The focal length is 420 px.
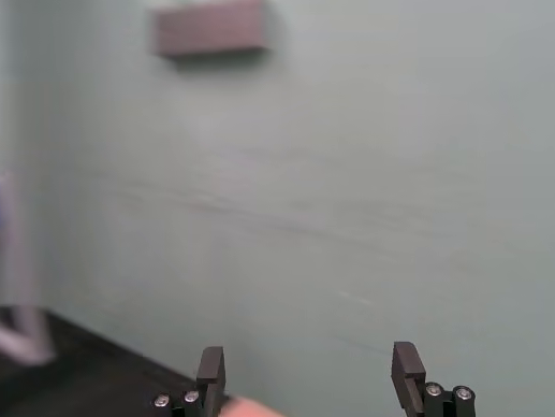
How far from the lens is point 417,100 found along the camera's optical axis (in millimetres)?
636

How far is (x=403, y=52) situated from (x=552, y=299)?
0.417 metres

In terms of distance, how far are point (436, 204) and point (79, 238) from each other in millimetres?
963

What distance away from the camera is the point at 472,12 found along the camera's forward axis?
0.577m

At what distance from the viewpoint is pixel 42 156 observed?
1.211 m

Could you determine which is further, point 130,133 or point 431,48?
point 130,133

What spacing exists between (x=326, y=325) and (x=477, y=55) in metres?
0.516

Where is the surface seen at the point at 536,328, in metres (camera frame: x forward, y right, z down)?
(0.599, 0.374, 0.173)

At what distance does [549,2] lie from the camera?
1.737 feet

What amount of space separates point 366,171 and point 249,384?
54.7 centimetres

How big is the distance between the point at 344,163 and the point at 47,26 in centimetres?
89.6

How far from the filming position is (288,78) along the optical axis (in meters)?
0.750

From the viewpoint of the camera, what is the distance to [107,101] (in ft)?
3.338

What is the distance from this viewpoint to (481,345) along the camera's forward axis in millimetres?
644

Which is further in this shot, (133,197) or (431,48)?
(133,197)

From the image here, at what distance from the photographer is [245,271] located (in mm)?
877

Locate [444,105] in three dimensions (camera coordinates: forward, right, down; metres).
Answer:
(0.617, 0.247, -0.151)

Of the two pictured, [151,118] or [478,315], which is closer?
[478,315]

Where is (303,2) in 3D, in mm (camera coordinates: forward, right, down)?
(711, 44, -348)

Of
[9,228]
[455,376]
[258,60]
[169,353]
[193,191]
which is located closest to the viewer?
[9,228]

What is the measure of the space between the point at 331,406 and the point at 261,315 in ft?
0.732

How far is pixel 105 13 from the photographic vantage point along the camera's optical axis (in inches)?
38.34

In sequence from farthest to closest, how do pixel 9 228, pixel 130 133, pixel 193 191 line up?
pixel 130 133 > pixel 193 191 > pixel 9 228
